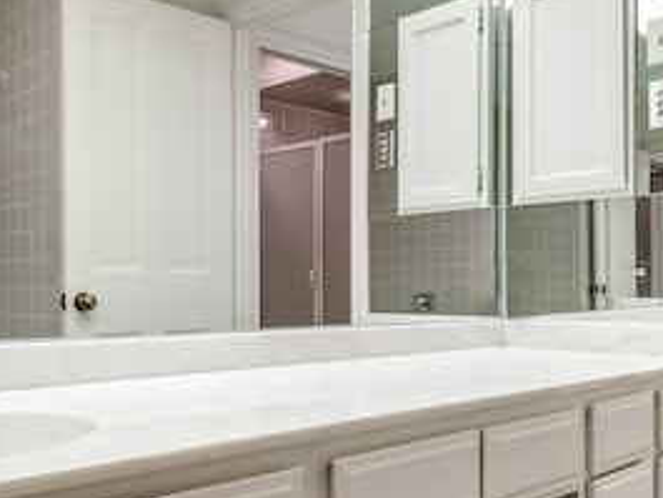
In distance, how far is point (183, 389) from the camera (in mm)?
1263

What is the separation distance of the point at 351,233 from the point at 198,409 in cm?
92

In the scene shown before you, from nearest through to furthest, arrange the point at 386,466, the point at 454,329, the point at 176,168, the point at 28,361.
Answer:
the point at 386,466 → the point at 28,361 → the point at 176,168 → the point at 454,329

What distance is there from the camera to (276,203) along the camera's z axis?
5.57ft

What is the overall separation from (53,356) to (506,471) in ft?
2.53

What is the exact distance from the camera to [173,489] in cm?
79

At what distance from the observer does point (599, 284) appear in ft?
7.10

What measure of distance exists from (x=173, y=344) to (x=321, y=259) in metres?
0.49

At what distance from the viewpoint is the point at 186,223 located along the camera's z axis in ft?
5.02

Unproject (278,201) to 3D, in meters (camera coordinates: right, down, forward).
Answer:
(-0.12, -0.10, 1.71)

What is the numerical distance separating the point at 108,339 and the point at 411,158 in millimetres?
1065

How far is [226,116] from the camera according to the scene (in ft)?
5.28

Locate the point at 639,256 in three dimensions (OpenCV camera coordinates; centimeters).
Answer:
(83, 2, 209)

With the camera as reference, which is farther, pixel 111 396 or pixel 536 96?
pixel 536 96

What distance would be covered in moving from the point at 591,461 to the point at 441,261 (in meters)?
0.86

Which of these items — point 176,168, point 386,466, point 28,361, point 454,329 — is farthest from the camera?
point 454,329

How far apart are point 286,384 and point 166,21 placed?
0.75 meters

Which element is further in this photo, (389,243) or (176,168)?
(389,243)

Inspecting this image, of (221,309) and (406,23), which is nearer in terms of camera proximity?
(221,309)

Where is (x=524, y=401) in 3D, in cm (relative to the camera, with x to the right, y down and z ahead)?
(31, 25, 125)

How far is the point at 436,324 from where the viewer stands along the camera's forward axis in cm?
200

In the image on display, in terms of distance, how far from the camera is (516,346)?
2136 millimetres

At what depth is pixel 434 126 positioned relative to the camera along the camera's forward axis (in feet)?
7.18
